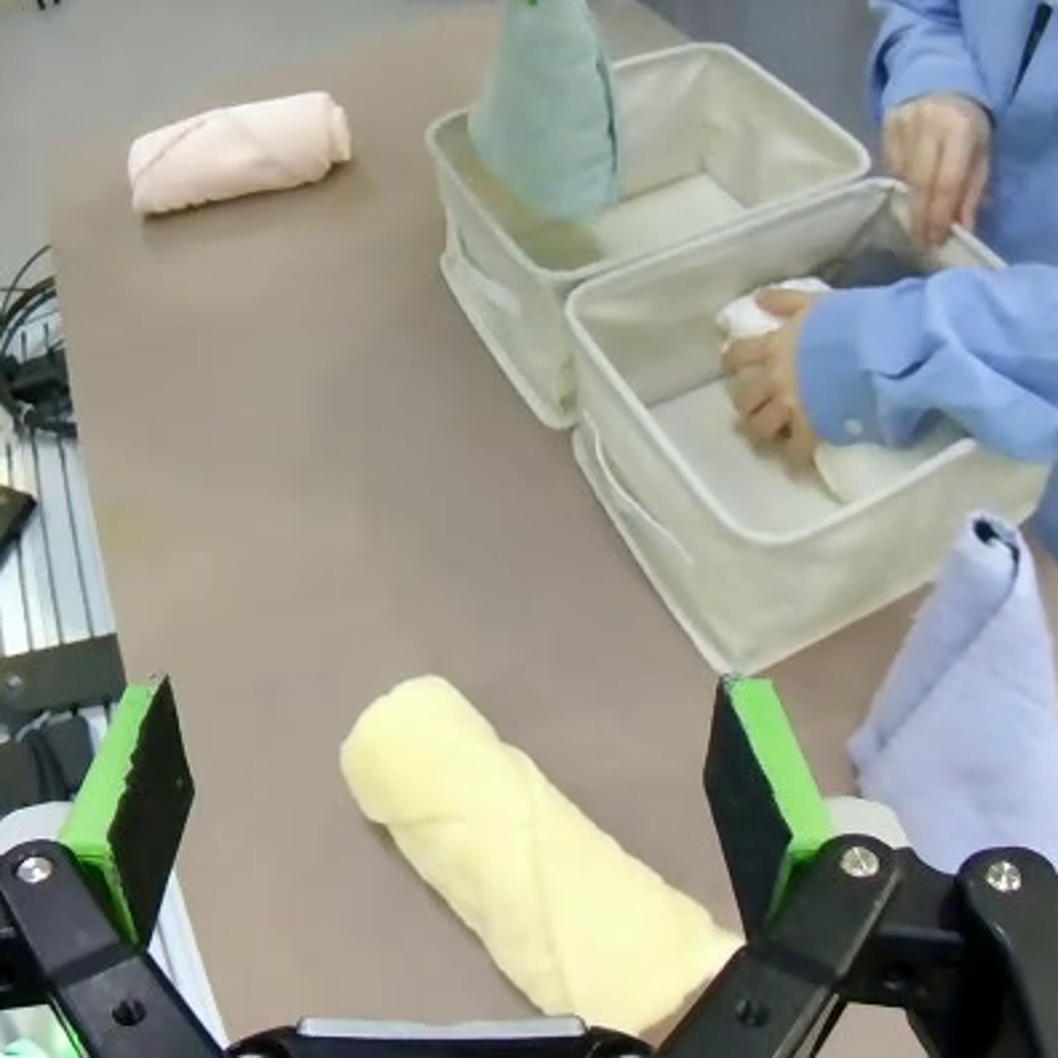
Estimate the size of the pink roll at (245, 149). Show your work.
Actual span ~ 22.0 cm
Edges: (129, 173), (349, 129)
Apparent span = sqrt((349 - 129)**2 + (173 - 129)**2) = 224 px
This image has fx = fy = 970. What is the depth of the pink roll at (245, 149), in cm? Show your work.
Distance from the camera = focal length * actual span / apparent span = 970 * 22.0 / 224 = 95.3 cm
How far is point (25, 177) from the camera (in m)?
2.615
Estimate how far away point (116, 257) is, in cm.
90.3
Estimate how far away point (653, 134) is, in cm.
79.4
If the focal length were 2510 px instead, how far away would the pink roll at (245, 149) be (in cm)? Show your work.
Distance from the camera = focal length * actual span / apparent span = 2510 * 22.0 / 224 = 246.5 cm
